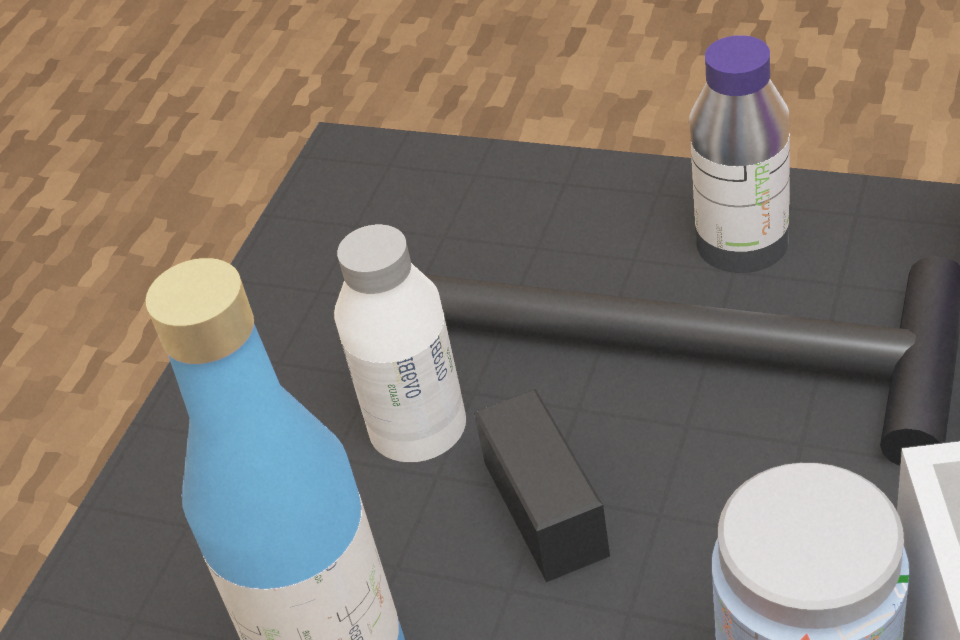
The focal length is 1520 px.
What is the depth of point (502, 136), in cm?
221.7
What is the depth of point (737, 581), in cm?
50.1
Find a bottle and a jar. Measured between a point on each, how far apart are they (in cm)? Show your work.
Bottle: pixel (740, 159), depth ≈ 72.0 cm
Jar: pixel (809, 558), depth ≈ 49.8 cm
Offset across the image ≈ 15.5 cm
Depth offset = 72.0 − 49.8 = 22.2 cm
Straight-line distance = √(offset across the image² + depth offset²) = √(15.5² + 22.2²) = 27.1 cm
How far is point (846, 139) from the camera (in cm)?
210.3
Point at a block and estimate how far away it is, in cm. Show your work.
Position in the image: (542, 485)
Edge pixels: (501, 402), (585, 565)
Size in pixels = √((585 − 501)² + (565 − 402)²) = 183 px
Physical size ≈ 8.2 cm
Distance from the camera = focal length × physical size ÷ size in pixels = 1520 × 8.2 ÷ 183 = 68.1 cm
